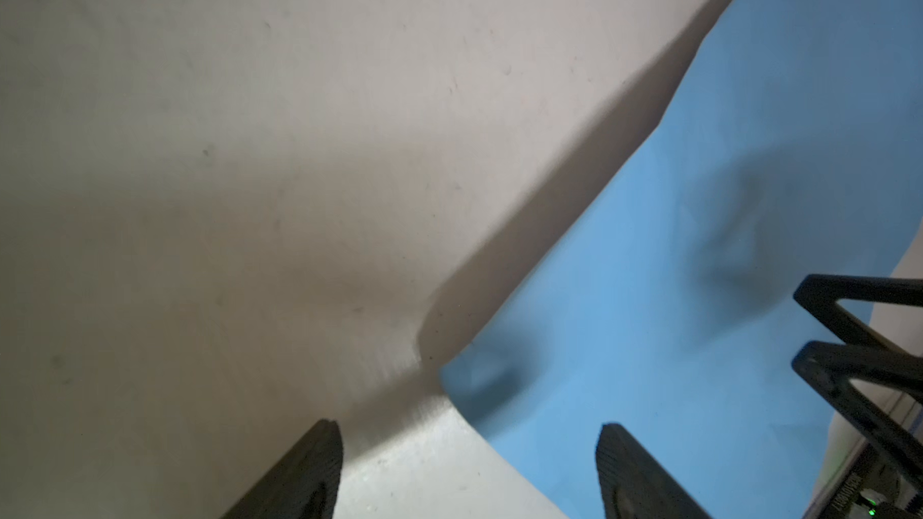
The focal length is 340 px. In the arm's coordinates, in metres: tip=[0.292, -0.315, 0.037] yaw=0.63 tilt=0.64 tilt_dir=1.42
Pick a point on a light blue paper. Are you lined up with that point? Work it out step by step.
Light blue paper: pixel (595, 330)
Where the gripper would land if it went straight down: (433, 405)
Gap right in the picture ≈ 0.067 m
Gap up in the picture ≈ 0.019 m
Picture right, in the arm's axes = (cos(yaw), sin(yaw)) = (cos(0.63), sin(0.63)) = (0.808, 0.589)
Picture up, in the arm's axes = (-sin(yaw), cos(yaw)) = (-0.589, 0.808)
Move = gap right × picture right + gap up × picture up = 0.067 × (0.808, 0.589) + 0.019 × (-0.589, 0.808) = (0.043, 0.055) m
Target = tip + move = (0.292, -0.315) + (0.043, 0.055) = (0.335, -0.260) m
Distance to move = √(0.043² + 0.055²) = 0.070 m
Lined up (within 0.02 m)? 0.070 ≥ 0.02, so no
